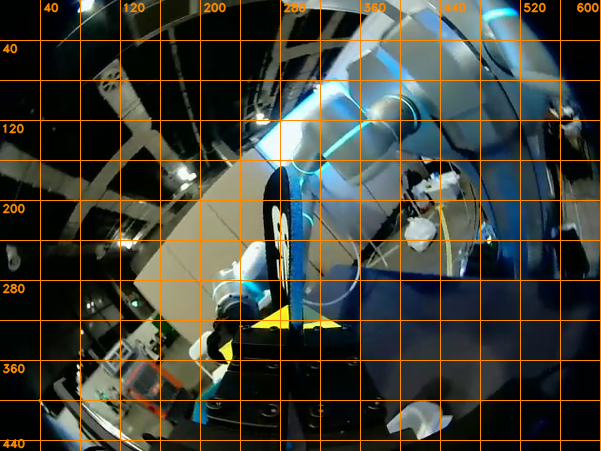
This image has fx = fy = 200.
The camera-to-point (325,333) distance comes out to eight centimetres.
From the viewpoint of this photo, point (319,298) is ninety-one centimetres away.
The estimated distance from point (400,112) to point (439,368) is fifty-nine centimetres.
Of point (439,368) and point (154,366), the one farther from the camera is point (154,366).
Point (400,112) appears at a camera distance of thirty-seven centimetres.
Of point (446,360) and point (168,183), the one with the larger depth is point (168,183).
